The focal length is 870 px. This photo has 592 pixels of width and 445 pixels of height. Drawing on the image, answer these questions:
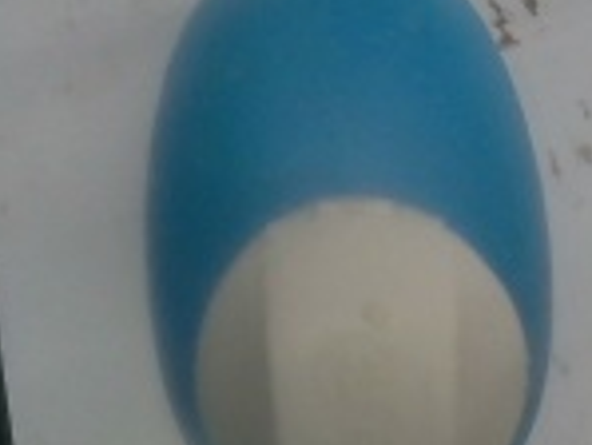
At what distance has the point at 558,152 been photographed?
0.27m

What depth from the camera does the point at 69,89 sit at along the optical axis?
266mm

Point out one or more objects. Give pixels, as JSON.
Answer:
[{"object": "white cap", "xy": [347, 272]}]

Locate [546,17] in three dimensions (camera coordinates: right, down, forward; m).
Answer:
(0.076, -0.061, 0.260)

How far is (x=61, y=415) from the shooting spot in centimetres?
28.0

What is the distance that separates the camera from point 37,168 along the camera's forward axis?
0.27m

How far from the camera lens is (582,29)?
10.26 inches

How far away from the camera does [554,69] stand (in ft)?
0.86

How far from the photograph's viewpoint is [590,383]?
0.28 m

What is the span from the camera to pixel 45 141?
268 millimetres
